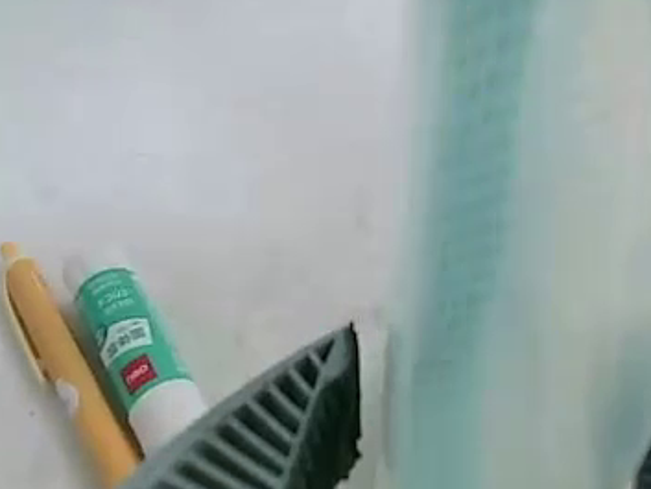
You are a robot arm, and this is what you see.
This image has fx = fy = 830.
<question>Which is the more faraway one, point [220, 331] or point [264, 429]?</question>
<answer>point [220, 331]</answer>
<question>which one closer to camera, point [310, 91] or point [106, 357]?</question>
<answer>point [106, 357]</answer>
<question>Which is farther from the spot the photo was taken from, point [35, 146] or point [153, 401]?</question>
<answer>point [35, 146]</answer>
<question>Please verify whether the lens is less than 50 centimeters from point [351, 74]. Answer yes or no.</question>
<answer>yes</answer>
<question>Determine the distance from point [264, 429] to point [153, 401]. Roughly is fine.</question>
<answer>15 centimeters</answer>
